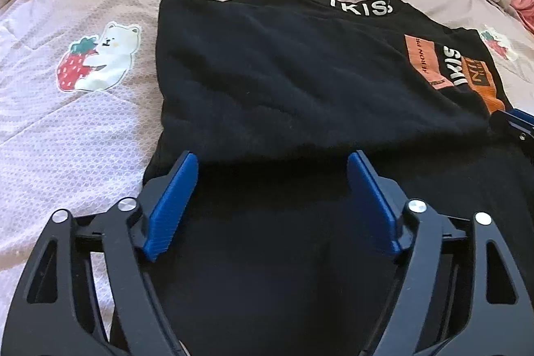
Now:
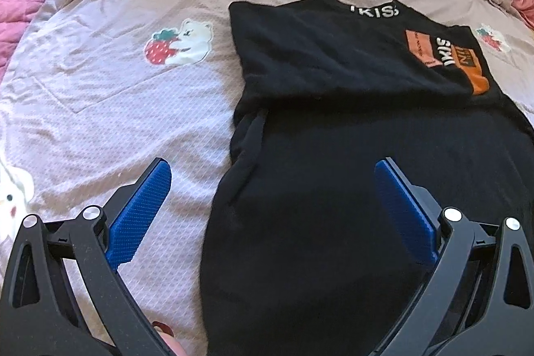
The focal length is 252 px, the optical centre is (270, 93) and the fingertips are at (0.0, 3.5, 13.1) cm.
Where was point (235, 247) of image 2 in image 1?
out of view
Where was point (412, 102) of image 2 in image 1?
[419, 154]
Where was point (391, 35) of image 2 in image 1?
[386, 43]
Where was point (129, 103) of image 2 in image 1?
[30, 147]
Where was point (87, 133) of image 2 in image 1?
out of view
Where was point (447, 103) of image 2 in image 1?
[461, 146]
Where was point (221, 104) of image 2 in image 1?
[132, 157]
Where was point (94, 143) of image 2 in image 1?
out of view
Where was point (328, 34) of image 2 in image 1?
[296, 43]
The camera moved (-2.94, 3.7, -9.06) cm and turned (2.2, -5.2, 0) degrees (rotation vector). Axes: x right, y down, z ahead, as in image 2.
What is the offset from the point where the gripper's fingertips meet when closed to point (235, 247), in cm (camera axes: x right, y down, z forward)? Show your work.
Match in image 1: out of view, so can't triangulate
Depth: about 13.7 cm
Right of the camera: about -2.2 cm
Down from the camera: about 9.8 cm
From the fingertips = (right, down, depth) - fingertips = (-2.2, 9.8, 13.7) - (0.0, 3.5, 13.1) = (-2.2, 6.3, 0.6) cm
Would the fingertips close on that exact spot? no
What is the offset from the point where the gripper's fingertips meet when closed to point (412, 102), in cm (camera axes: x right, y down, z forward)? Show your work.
Match in image 1: (419, 154)
Lens distortion: too large to triangulate
Depth: about 22.8 cm
Right of the camera: about 14.4 cm
Down from the camera: about 0.9 cm
From the fingertips = (right, down, depth) - fingertips = (14.4, 0.9, 22.8) - (0.0, 3.5, 13.1) = (14.4, -2.6, 9.7) cm
Would the fingertips close on that exact spot? no
